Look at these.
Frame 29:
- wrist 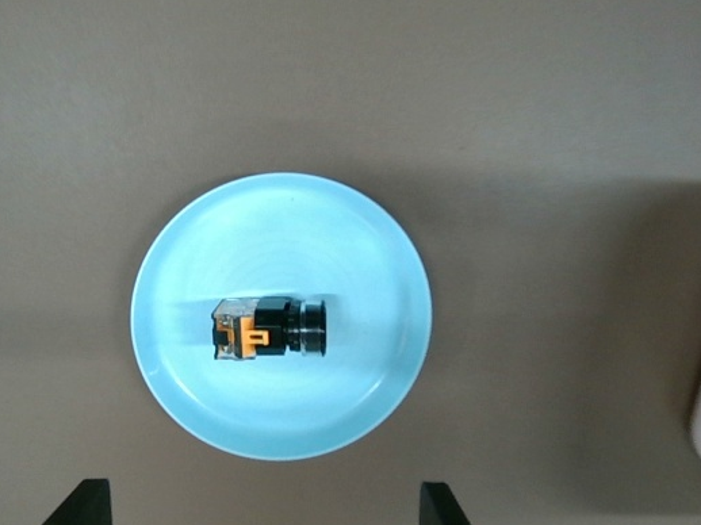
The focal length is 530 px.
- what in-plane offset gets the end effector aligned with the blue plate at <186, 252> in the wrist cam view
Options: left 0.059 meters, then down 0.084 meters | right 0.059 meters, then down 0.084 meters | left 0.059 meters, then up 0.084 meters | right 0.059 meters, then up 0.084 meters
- left 0.059 meters, then up 0.084 meters
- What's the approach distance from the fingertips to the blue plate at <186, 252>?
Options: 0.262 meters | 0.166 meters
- 0.166 meters
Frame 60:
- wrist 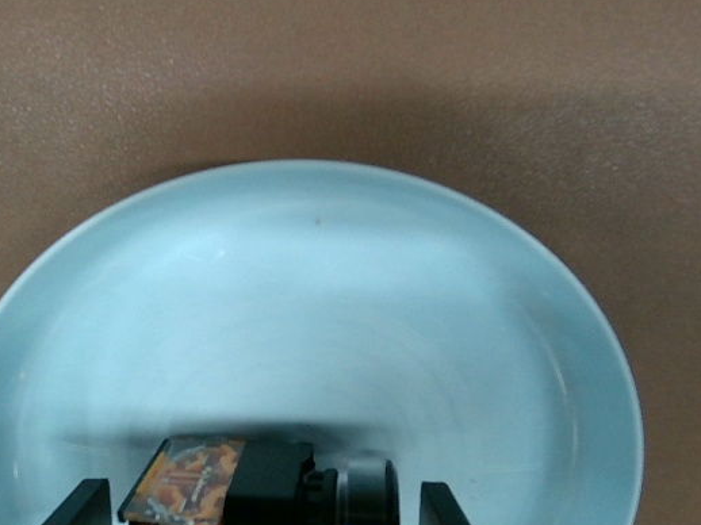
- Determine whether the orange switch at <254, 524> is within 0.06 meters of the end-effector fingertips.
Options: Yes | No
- Yes
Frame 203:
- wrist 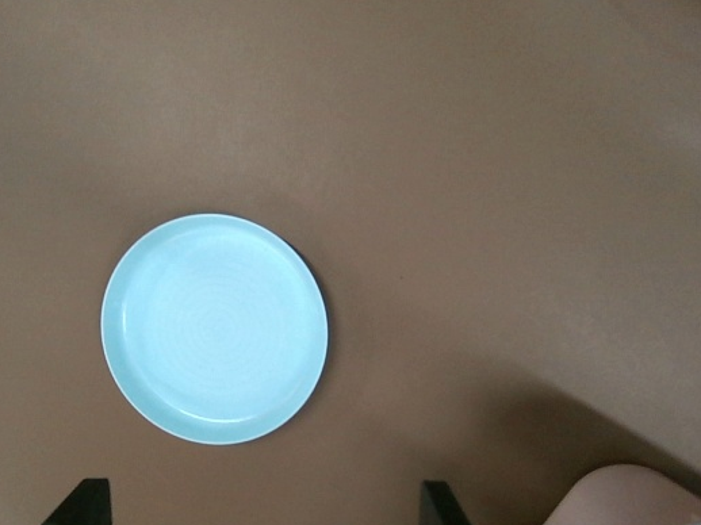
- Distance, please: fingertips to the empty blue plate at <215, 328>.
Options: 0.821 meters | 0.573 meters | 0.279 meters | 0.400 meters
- 0.279 meters
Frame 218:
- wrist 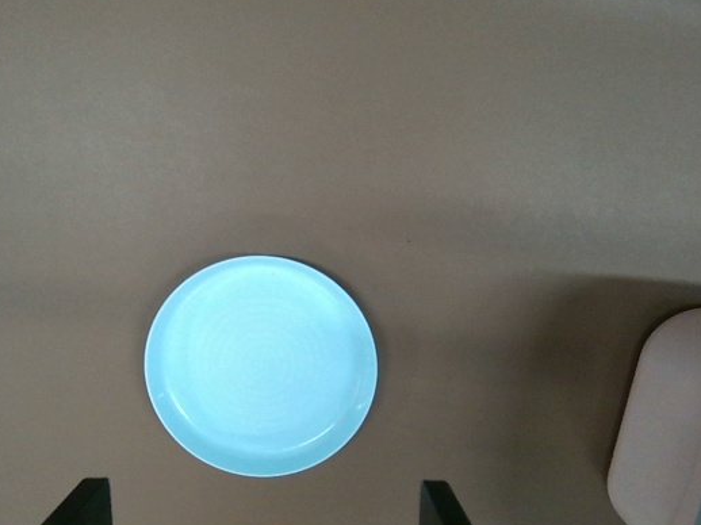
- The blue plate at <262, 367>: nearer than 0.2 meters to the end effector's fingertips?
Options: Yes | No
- No
